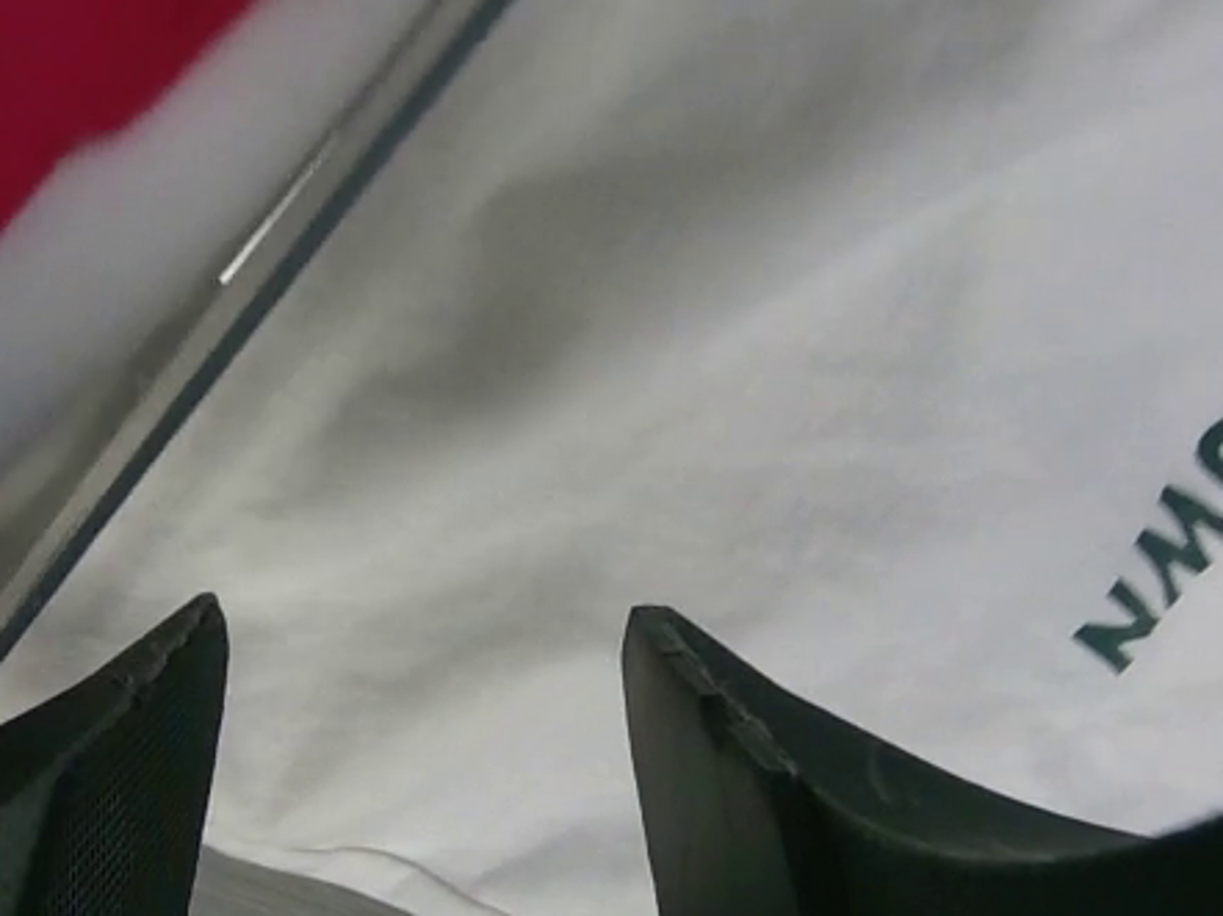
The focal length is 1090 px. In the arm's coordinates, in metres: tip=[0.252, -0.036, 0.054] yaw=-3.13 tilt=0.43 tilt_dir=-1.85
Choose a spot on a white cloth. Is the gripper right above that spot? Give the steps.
White cloth: at (814, 289)
Where the gripper would land: (401, 484)
Offset right in the image: about 0.069 m
Offset up in the image: about 0.033 m
Image right, in the arm's axes = (cos(yaw), sin(yaw)) = (cos(-3.13), sin(-3.13)) = (-1.000, -0.012)
Image up, in the arm's axes = (-sin(yaw), cos(yaw)) = (0.012, -1.000)
Move = offset right * image right + offset up * image up = 0.069 * (-1.000, -0.012) + 0.033 * (0.012, -1.000) = (-0.069, -0.034) m
New position = tip + move = (0.252, -0.036) + (-0.069, -0.034) = (0.183, -0.070) m
Length of the move = sqrt((-0.069)^2 + (-0.034)^2) = 0.077 m
Lined up (within 0.02 m)? 0.077 >= 0.02, so no
